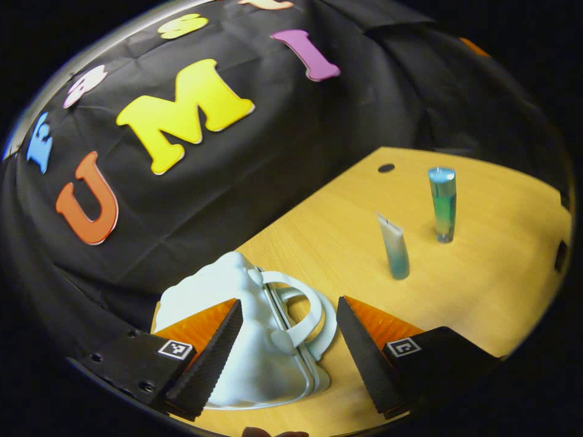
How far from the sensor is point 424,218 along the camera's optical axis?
326 millimetres

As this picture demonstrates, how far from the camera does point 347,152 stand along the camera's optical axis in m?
0.618

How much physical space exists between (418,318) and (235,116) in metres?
0.649

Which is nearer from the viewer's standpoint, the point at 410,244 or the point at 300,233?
the point at 410,244

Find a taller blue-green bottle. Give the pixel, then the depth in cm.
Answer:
[443,203], 21.3 cm

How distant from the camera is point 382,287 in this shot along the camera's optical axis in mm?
266

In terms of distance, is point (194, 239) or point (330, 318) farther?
point (194, 239)

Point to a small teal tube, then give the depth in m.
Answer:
(394, 246), 0.212 m

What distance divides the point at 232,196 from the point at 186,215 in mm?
161

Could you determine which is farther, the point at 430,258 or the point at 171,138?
the point at 171,138

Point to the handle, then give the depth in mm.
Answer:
(302, 309), 295 mm

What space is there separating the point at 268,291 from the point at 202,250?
1.421 feet

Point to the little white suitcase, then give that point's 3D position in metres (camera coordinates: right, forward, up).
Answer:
(245, 340), at (-0.045, 0.150, -0.134)

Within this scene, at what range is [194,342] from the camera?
72 millimetres

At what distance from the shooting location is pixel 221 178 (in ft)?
1.739

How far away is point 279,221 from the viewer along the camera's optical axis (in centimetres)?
62.4

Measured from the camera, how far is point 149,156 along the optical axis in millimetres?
434

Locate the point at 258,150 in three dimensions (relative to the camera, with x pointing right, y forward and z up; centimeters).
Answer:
(-9.6, 52.9, 22.4)

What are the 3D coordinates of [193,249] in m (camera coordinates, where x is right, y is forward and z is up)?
(-0.331, 0.589, -0.116)

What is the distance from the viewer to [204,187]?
526mm

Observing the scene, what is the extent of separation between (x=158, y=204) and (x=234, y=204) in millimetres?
248
